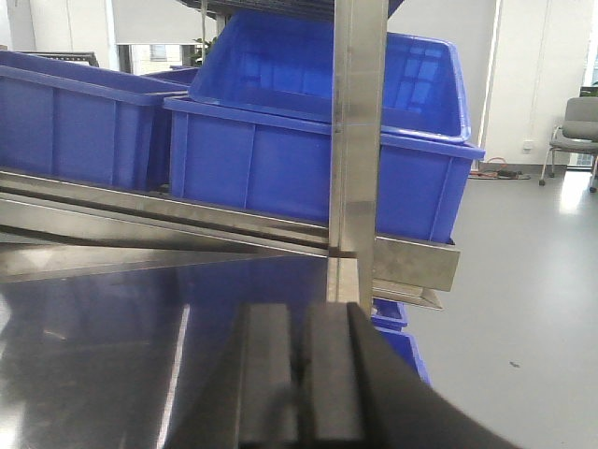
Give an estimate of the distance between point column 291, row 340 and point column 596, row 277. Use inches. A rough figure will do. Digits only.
110
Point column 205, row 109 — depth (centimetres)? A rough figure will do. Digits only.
67
